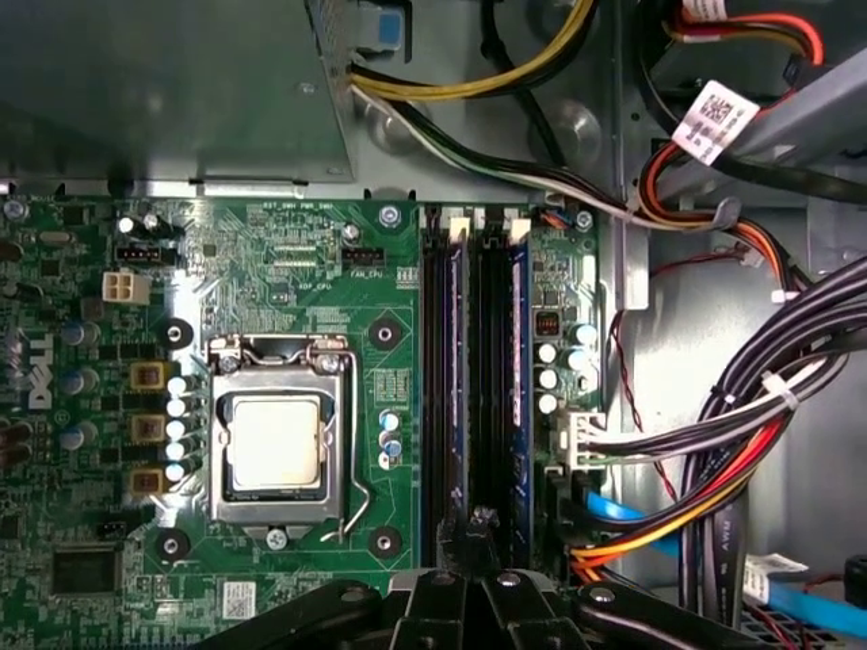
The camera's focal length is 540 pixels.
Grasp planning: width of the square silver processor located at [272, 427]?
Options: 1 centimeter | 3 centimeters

3 centimeters

